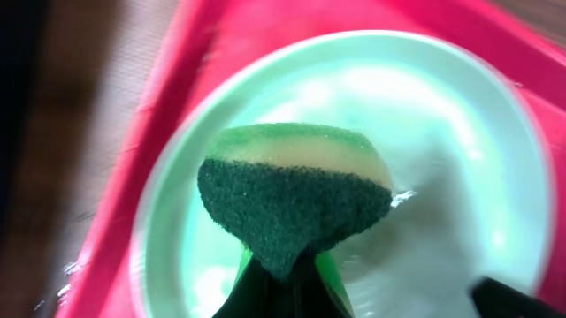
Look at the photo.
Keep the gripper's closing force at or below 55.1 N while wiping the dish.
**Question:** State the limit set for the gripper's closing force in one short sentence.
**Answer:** The closing force limit is 55.1 N.

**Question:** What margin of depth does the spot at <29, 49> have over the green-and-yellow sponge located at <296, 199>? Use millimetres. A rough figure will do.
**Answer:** Approximately 48 mm

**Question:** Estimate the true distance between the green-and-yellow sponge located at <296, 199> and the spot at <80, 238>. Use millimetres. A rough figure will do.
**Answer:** Approximately 120 mm

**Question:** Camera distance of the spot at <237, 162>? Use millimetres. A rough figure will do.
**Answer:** Approximately 71 mm

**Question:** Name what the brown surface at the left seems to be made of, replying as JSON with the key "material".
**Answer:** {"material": "wood"}

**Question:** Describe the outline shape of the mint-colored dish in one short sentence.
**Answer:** The mint-colored dish has a round outline.

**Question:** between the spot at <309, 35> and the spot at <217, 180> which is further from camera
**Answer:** The spot at <309, 35>

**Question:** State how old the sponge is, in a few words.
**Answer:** Can't tell from the photo.

